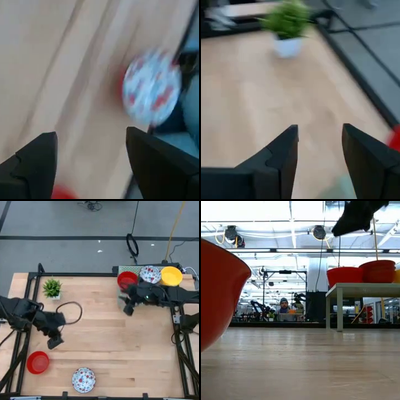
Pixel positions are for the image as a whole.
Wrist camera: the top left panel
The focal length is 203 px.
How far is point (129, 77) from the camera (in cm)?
32.7
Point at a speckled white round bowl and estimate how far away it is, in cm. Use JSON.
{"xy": [152, 87], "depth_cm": 34.7}
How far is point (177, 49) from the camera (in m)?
0.419
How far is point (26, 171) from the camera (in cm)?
6.3
